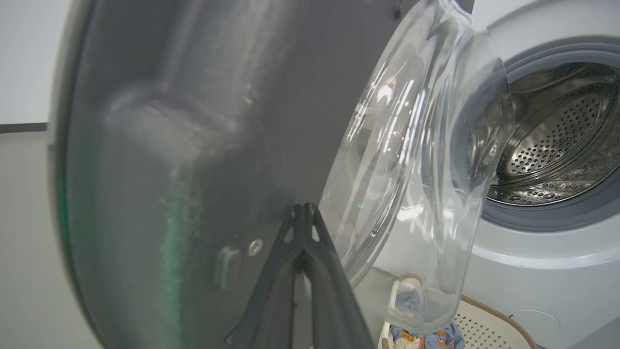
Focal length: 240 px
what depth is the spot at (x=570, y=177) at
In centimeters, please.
The camera sees the spot at (x=570, y=177) at a depth of 38.3 centimeters.

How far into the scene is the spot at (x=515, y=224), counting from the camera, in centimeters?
The spot at (x=515, y=224) sits 43.9 centimeters from the camera.

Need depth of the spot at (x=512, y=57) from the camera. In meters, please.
The spot at (x=512, y=57) has a depth from the camera of 0.335 meters.

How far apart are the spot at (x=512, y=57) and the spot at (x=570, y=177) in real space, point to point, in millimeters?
distance from the spot at (x=512, y=57) to the spot at (x=570, y=177) is roughly 232 millimeters

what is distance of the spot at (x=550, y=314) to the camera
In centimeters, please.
In this image, the depth of the spot at (x=550, y=314) is roughly 47.1 centimeters.

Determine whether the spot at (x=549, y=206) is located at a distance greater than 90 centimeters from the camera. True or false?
False.

